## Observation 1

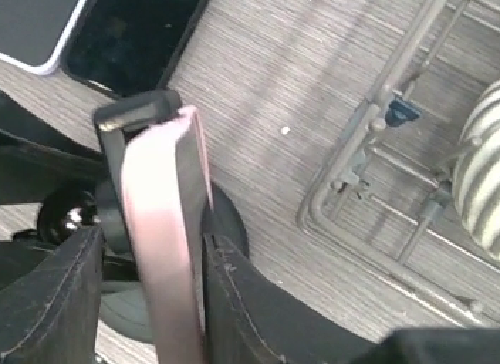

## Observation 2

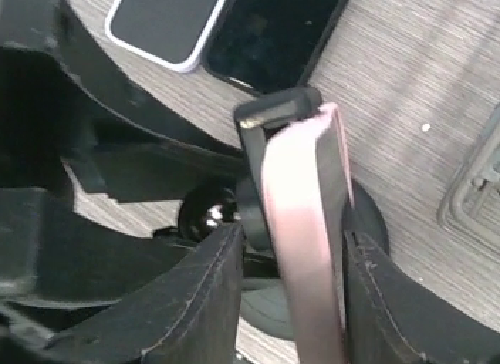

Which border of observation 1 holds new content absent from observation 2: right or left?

right

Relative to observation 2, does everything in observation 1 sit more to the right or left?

left

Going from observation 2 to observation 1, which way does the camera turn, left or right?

right

